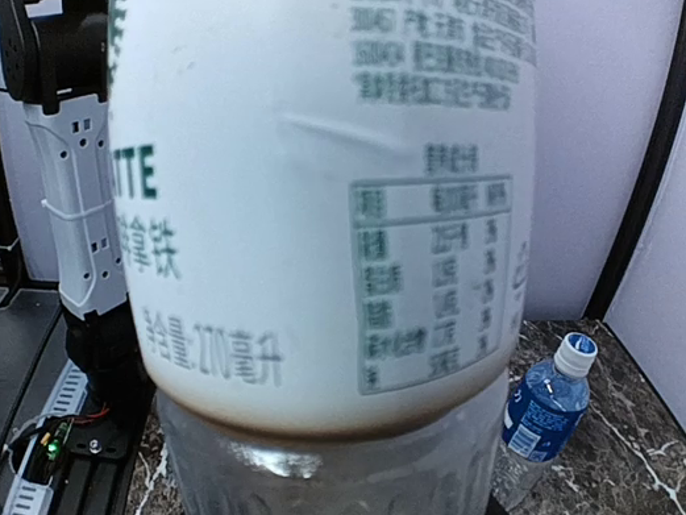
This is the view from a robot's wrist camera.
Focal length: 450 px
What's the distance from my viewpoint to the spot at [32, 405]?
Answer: 42.6 cm
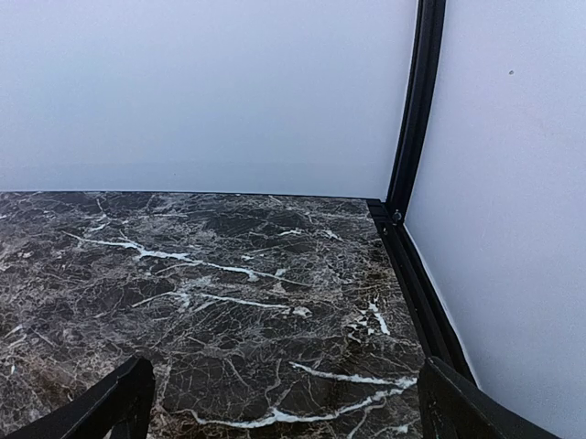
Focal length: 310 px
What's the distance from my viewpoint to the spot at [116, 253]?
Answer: 32.7 cm
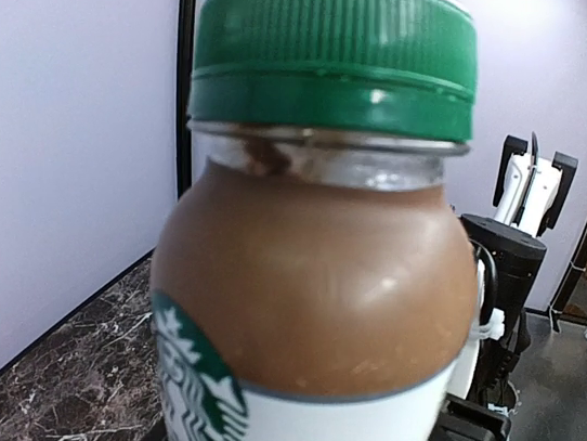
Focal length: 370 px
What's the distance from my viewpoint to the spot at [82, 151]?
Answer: 63.4 cm
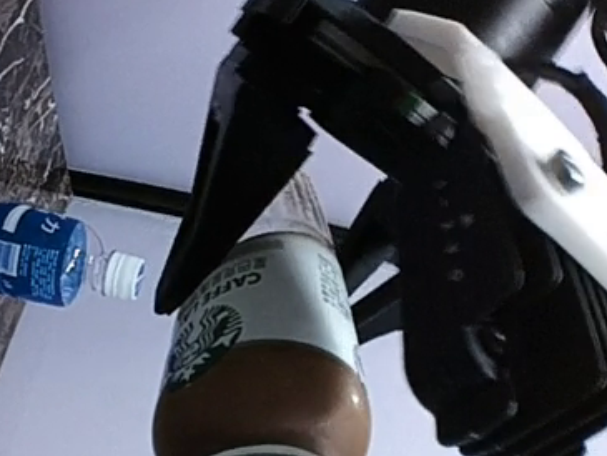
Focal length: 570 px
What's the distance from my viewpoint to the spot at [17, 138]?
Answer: 56.2 cm
